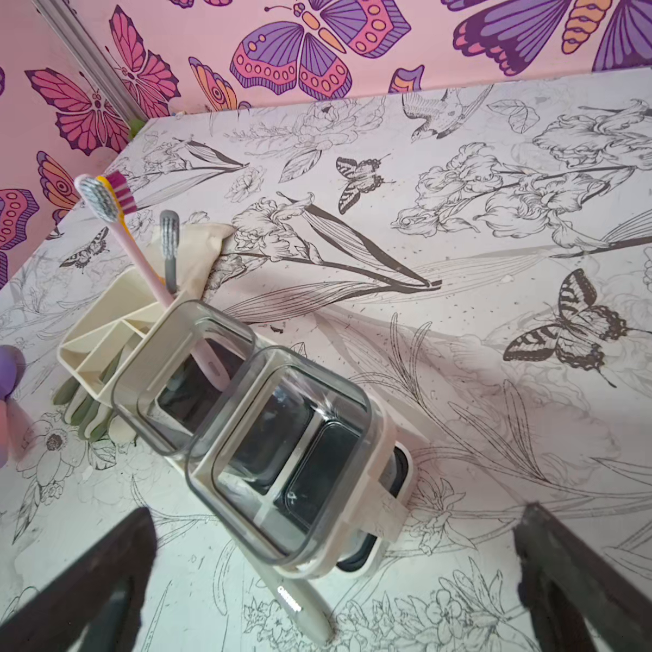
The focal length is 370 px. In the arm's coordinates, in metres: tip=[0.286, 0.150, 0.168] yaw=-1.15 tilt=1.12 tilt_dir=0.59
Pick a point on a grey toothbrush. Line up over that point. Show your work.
Grey toothbrush: at (169, 242)
Spot straight below the gripper: (425, 574)
Offset right in the picture ≈ -0.103 m
Offset up in the picture ≈ 0.140 m
Picture right, in the arm's axes = (cos(yaw), sin(yaw)) = (cos(-1.15), sin(-1.15)) = (0.408, -0.913)
Picture up, in the arm's axes = (-sin(yaw), cos(yaw)) = (0.913, 0.408)
Move = offset right × picture right + offset up × picture up = -0.103 × (0.408, -0.913) + 0.140 × (0.913, 0.408) = (0.086, 0.151) m
New position = tip + move = (0.286, 0.150) + (0.086, 0.151) = (0.372, 0.301) m
Length of the move = √(0.086² + 0.151²) = 0.174 m
Lined up before moving (within 0.02 m)? 0.174 ≥ 0.02, so no
